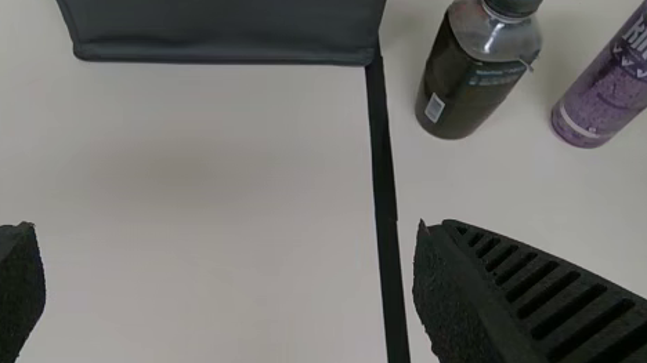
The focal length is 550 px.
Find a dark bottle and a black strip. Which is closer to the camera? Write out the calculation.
Dark bottle: pixel (490, 40), depth ≈ 39.3 cm
Black strip: pixel (379, 119), depth ≈ 51.8 cm
Depths: 39.3 < 51.8
Closer: dark bottle
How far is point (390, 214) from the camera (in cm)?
47.7
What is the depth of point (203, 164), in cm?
49.7
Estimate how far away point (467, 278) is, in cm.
9.1
